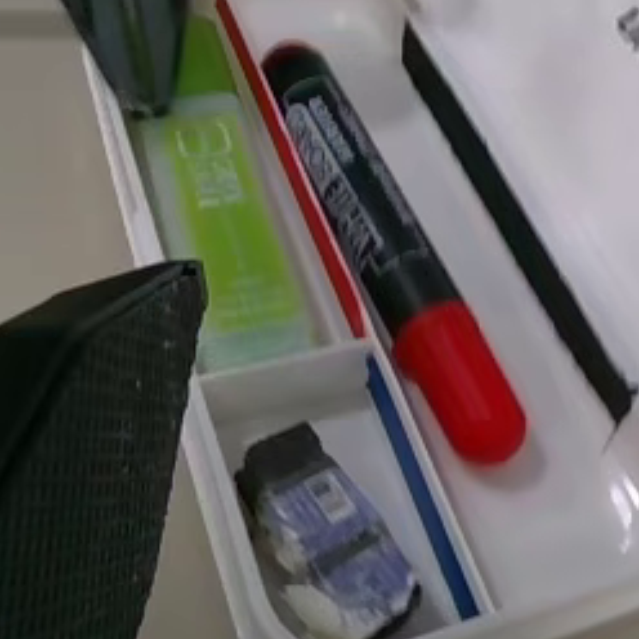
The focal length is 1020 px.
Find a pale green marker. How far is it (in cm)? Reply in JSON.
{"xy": [212, 207], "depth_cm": 23.3}
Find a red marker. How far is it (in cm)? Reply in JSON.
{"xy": [441, 349], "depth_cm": 20.4}
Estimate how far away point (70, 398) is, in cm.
7.0
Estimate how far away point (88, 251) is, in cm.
22.5
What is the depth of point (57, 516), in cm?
6.7
